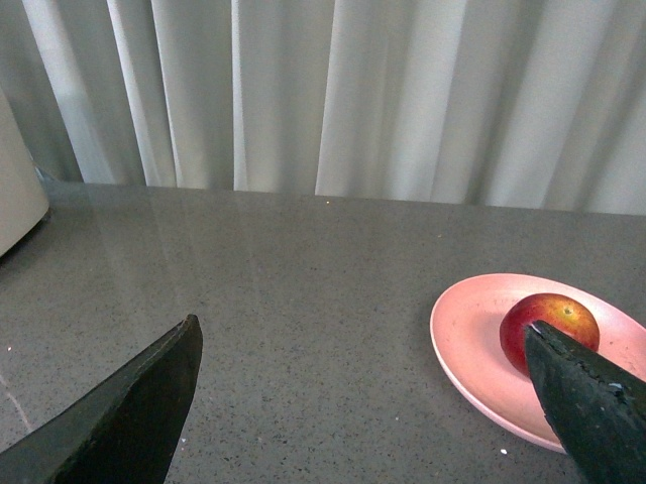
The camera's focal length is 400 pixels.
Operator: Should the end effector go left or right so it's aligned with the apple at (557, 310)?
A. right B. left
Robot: A
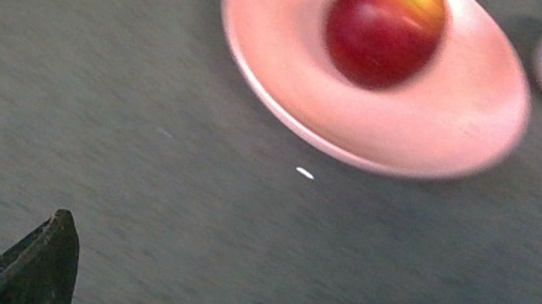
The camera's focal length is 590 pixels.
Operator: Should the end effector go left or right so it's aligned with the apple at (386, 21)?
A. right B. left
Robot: A
